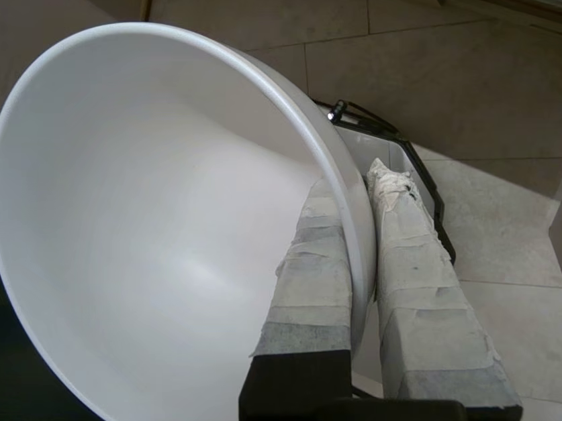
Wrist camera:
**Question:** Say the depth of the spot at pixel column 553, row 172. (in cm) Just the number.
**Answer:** 98.4

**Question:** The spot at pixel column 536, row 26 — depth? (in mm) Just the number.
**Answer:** 855

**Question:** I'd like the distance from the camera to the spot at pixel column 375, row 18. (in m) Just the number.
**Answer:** 1.094

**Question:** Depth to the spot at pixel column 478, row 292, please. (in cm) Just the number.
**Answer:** 112.6

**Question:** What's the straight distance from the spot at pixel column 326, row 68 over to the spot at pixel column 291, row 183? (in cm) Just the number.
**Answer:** 109.0

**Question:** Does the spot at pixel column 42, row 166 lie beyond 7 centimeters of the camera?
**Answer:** Yes.

